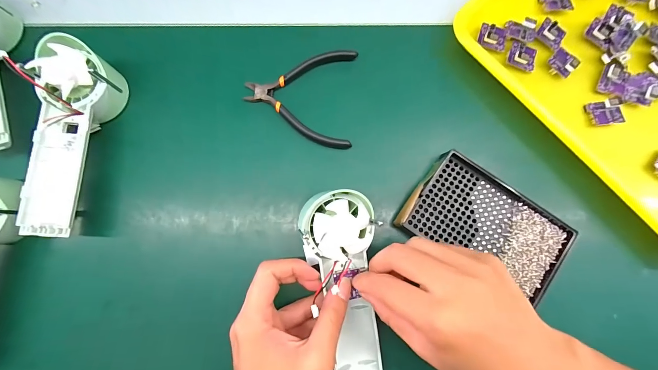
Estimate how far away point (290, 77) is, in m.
0.29
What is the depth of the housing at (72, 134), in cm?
26.6
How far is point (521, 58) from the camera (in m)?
0.29
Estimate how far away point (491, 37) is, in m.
0.29
